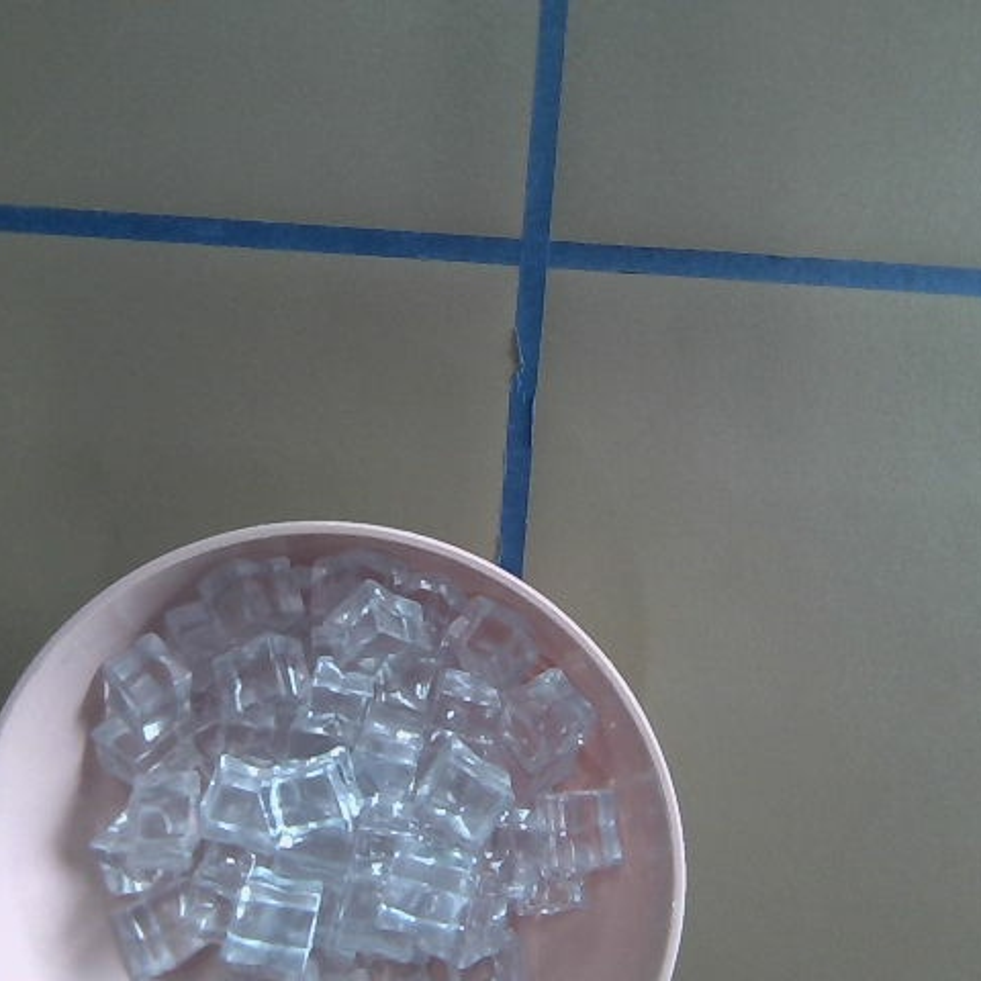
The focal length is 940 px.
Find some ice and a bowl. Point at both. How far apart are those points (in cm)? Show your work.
Ice: at (272, 928), depth: about 30.3 cm
Bowl: at (35, 900), depth: about 28.7 cm
Gap across the image: about 7.1 cm
Depth gap = 30.3 - 28.7 = 1.6 cm
Distance = sqrt(gap across the image^2 + depth gap^2) = sqrt(7.1^2 + 1.6^2) = 7.3 cm
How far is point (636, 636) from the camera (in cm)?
35.5
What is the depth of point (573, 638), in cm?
25.8
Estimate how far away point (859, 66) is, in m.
0.346
